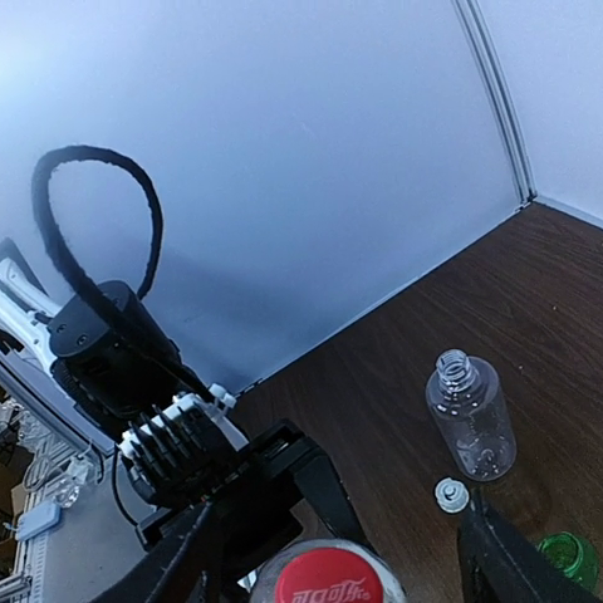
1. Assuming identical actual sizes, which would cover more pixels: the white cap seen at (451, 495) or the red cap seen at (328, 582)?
the red cap
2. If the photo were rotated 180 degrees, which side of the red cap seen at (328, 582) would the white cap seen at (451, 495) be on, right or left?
left
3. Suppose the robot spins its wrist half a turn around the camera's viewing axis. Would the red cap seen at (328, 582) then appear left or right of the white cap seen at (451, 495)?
right
